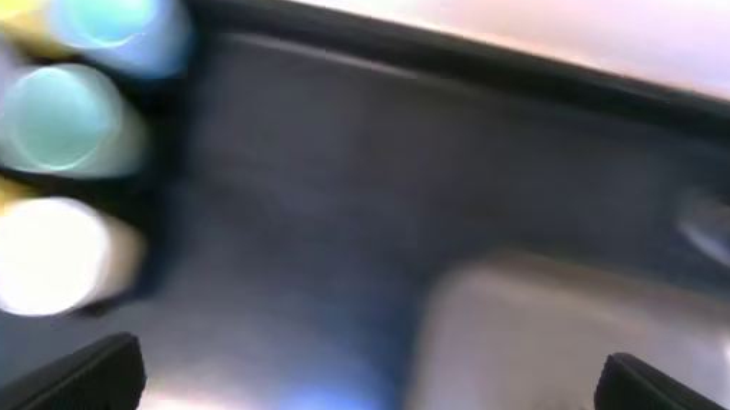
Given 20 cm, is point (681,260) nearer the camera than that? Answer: no
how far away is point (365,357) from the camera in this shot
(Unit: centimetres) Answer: 38.5 cm
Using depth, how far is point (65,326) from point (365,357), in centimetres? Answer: 25.1 cm
